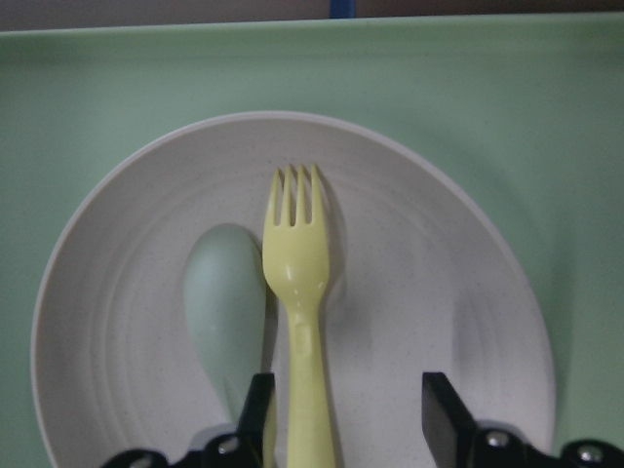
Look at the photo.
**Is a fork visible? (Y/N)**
Y

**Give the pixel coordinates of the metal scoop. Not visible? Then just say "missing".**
missing

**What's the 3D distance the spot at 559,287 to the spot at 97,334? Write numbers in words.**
nineteen centimetres

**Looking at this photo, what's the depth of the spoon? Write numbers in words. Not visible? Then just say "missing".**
eighteen centimetres

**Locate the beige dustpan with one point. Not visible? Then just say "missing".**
missing

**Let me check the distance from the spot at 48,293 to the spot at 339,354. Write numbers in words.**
twelve centimetres

